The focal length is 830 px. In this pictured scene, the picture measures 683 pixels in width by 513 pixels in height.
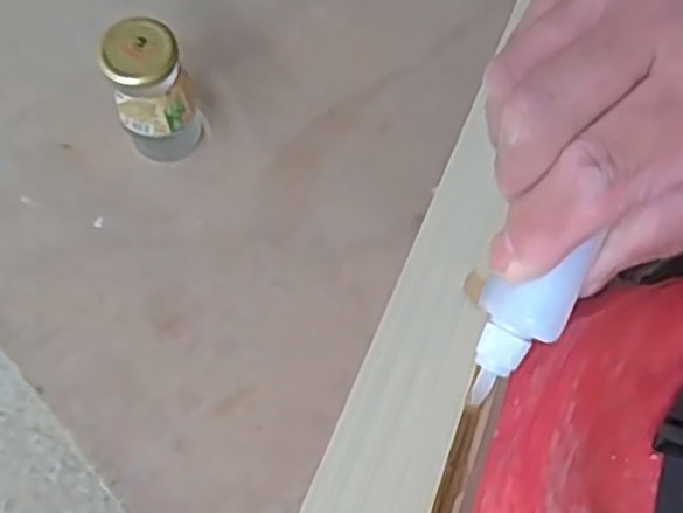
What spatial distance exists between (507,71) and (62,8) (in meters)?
0.647

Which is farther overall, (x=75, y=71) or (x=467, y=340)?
(x=75, y=71)

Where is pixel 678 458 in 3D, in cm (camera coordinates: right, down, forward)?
(14.7, 8.8, 35.5)

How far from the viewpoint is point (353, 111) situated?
748mm

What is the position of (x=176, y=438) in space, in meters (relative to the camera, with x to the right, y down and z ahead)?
(-0.127, 0.141, 0.634)

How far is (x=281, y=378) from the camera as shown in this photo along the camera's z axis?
2.161 ft

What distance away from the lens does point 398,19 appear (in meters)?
0.808

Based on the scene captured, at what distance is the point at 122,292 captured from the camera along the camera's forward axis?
687 mm

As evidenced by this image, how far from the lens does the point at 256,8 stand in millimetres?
815

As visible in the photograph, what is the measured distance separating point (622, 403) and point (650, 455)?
1.38 inches

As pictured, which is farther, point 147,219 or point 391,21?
point 391,21

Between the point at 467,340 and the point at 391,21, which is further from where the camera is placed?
the point at 391,21

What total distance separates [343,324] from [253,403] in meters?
0.097

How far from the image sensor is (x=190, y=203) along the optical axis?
2.345 ft

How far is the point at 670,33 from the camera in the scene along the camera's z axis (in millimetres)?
217

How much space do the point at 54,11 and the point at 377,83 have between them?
1.019 feet

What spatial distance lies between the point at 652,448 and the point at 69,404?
1.460 ft

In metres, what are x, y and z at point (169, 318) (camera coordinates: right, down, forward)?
(-0.140, 0.051, 0.677)

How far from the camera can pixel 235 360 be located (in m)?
0.663

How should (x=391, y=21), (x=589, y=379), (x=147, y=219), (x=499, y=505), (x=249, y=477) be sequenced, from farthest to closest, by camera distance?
(x=391, y=21)
(x=147, y=219)
(x=249, y=477)
(x=499, y=505)
(x=589, y=379)

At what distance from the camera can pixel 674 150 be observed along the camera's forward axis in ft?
0.718

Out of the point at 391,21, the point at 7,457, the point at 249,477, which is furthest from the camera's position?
the point at 7,457

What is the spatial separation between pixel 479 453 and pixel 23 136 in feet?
1.980
